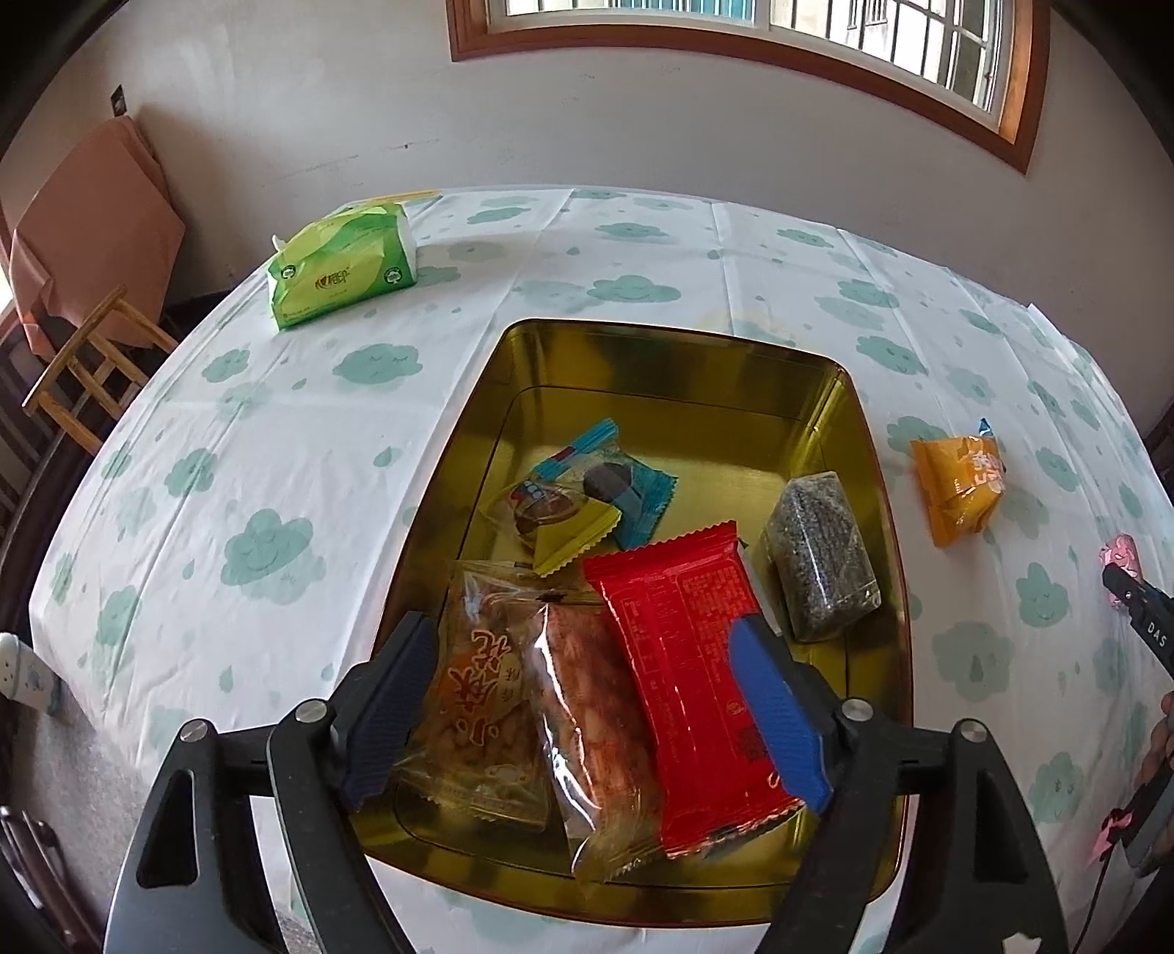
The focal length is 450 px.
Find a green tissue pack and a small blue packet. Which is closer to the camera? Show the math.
Green tissue pack: at (352, 256), depth ≈ 29.7 cm
Small blue packet: at (593, 461), depth ≈ 19.1 cm
Depths: 19.1 < 29.7
Closer: small blue packet
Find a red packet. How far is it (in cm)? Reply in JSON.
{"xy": [674, 597], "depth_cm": 15.4}
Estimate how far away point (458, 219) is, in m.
0.422
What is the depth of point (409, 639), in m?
0.094
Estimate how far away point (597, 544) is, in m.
0.190
